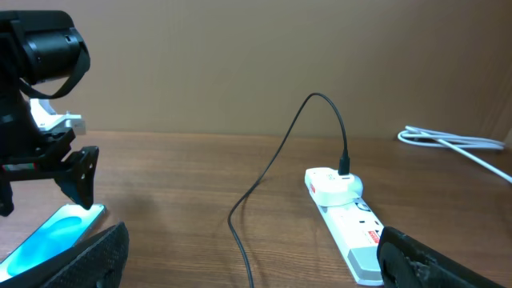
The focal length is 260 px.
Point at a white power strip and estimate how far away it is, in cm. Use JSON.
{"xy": [354, 225], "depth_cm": 32.7}
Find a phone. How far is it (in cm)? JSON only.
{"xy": [61, 231], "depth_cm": 33.3}
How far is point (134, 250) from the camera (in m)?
0.319
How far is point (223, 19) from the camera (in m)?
0.544
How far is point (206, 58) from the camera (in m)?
0.581
